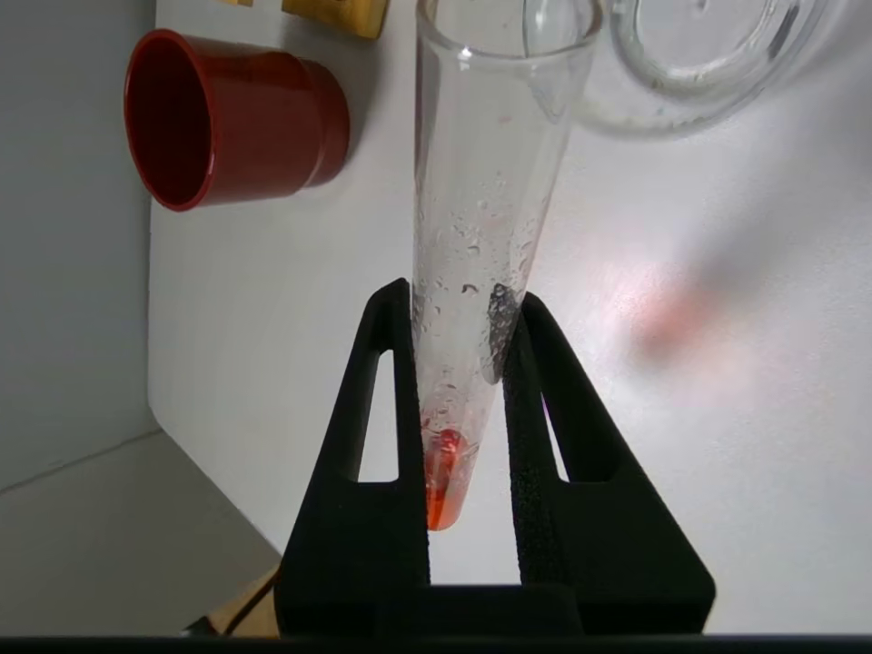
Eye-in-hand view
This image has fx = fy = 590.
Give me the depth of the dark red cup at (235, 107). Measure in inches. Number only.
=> 10
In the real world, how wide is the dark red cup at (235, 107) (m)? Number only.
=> 0.08
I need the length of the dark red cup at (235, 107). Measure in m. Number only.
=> 0.11
